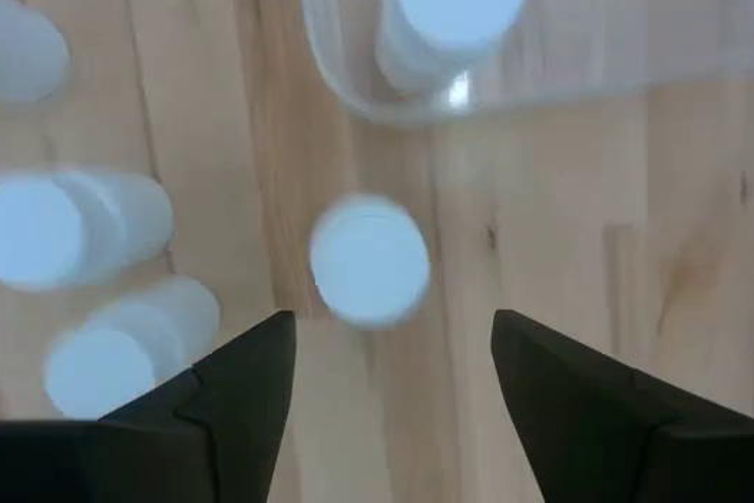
If air were blown at the bottle at pixel (65,225) from the outside inward toward the photo's middle, which way would the bottle at pixel (65,225) be pushed, right or left?
right
Viewing this photo upside down, on which side of the bottle at pixel (65,225) does the cap at pixel (370,254) appear: left or right?
left
